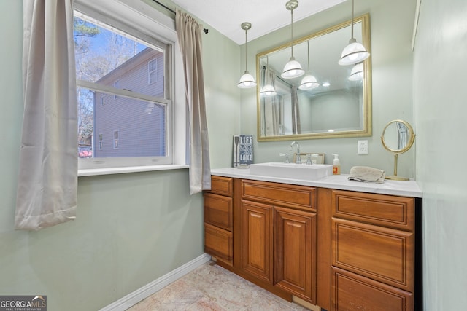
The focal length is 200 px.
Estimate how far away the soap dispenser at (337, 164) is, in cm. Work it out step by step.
Endpoints: (336, 153), (336, 174)
Physical size ~ 16.8 cm
Size in pixels = 174 - 153 = 21 px
Distance = focal length * physical size / size in pixels = 200 * 16.8 / 21 = 160.0 cm
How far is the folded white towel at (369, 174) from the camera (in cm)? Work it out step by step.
Endpoints: (349, 172), (385, 176)
Physical size ~ 22.1 cm
Size in pixels = sqrt((385 - 349)**2 + (176 - 172)**2) = 36 px
Distance = focal length * physical size / size in pixels = 200 * 22.1 / 36 = 122.8 cm
